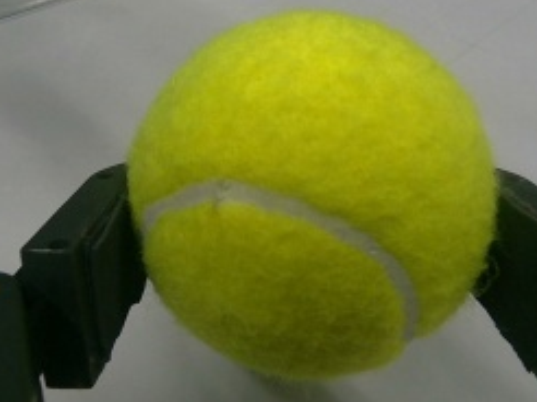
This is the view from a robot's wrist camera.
Query: In this image, is the tennis ball at x=313, y=173 narrower than 12 cm?
Result: Yes.
Query: Find the distance between the tennis ball at x=313, y=173 and the camera. Tell me briefly.
Result: 5.7 cm or so.
